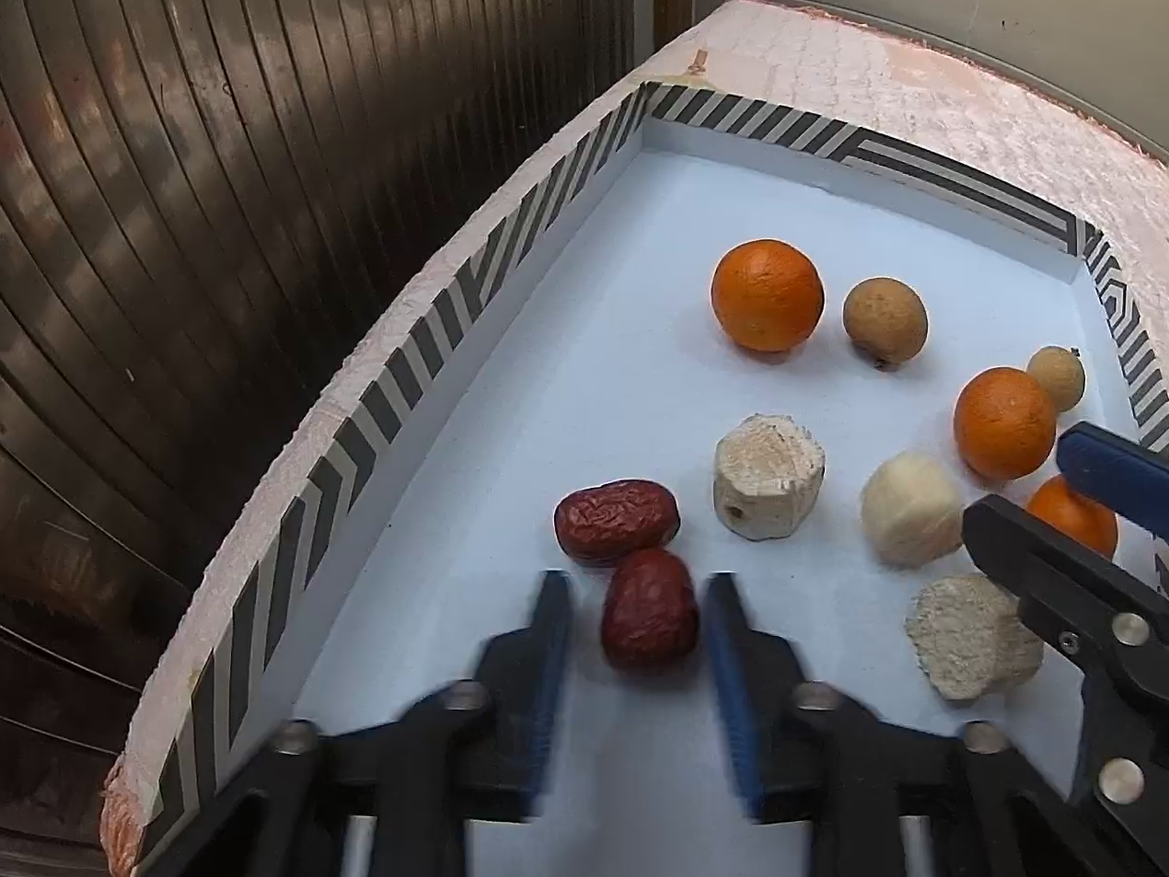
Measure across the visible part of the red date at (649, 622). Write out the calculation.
True size ≈ 2.5 cm
Edges: (649, 548), (649, 669)
Apparent size = 669 - 548 = 121 px
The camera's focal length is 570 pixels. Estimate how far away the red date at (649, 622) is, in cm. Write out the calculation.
Depth = focal length · true size / apparent size = 570 · 2.5 / 121 = 11.8 cm
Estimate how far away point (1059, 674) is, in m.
0.116
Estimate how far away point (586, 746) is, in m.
0.112
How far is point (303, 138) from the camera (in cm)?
24.5
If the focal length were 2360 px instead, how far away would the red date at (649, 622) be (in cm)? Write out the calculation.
Depth = focal length · true size / apparent size = 2360 · 2.5 / 121 = 48.8 cm
